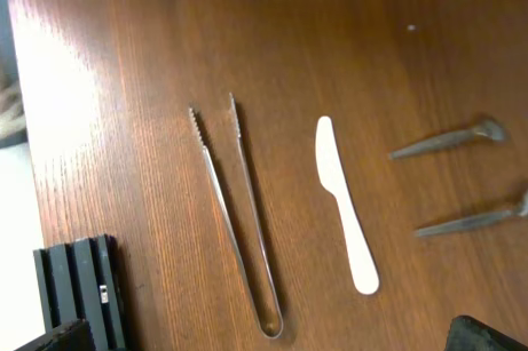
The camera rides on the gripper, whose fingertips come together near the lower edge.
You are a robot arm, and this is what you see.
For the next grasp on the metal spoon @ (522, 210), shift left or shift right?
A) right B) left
A)
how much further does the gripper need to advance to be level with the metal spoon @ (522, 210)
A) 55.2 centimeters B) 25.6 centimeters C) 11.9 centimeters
B)
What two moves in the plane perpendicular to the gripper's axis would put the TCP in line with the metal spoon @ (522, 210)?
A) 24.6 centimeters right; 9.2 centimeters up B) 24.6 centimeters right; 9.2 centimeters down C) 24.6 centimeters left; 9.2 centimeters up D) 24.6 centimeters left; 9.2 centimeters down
B)
